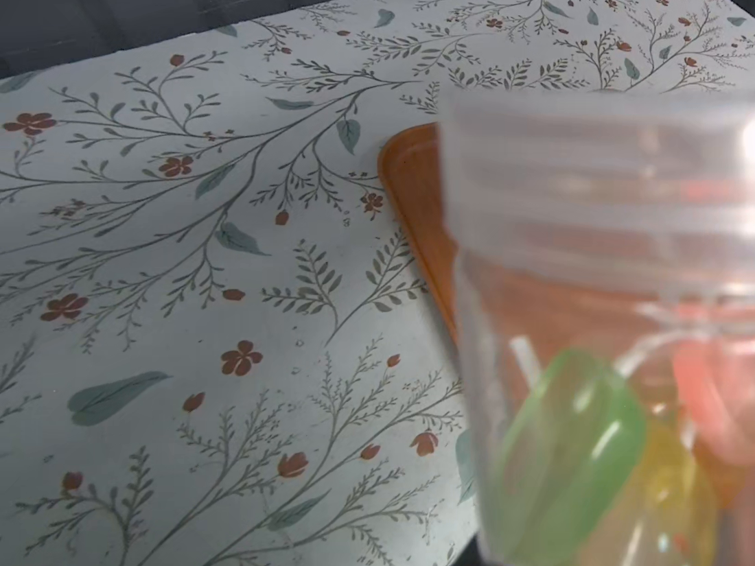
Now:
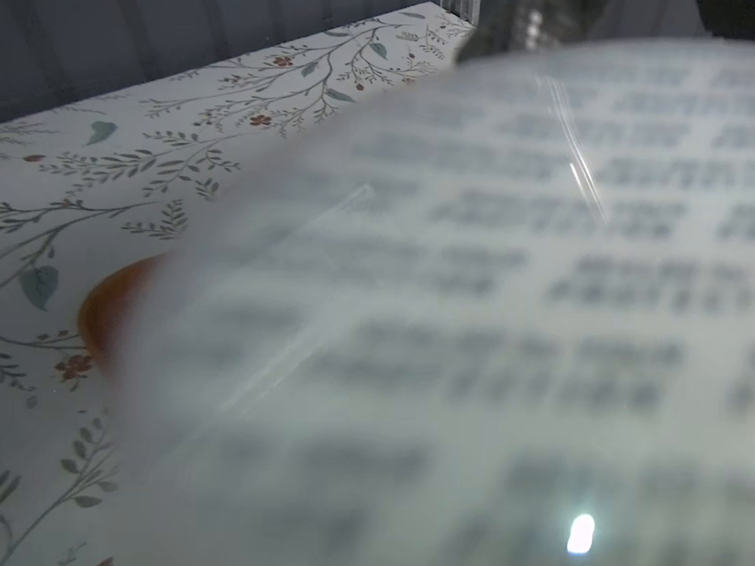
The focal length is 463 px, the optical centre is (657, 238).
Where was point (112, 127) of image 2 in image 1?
[391, 13]
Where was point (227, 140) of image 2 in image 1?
[471, 37]
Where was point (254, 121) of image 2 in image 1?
[490, 23]
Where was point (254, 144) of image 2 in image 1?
[492, 42]
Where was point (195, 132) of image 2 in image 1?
[447, 26]
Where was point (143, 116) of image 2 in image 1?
[409, 9]
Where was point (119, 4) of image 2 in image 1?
out of view
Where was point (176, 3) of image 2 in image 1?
out of view
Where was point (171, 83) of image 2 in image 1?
out of view
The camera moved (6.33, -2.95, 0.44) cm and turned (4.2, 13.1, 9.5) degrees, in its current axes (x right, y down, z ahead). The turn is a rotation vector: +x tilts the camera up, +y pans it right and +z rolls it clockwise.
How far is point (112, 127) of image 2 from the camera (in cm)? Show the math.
Match in image 1: (391, 13)
Lens distortion: small, but non-square pixels can throw off triangulation
Depth by eye ≈ 34.6 cm
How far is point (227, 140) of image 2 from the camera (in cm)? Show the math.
Match in image 1: (471, 37)
Lens distortion: small, but non-square pixels can throw off triangulation
Depth by eye ≈ 37.5 cm
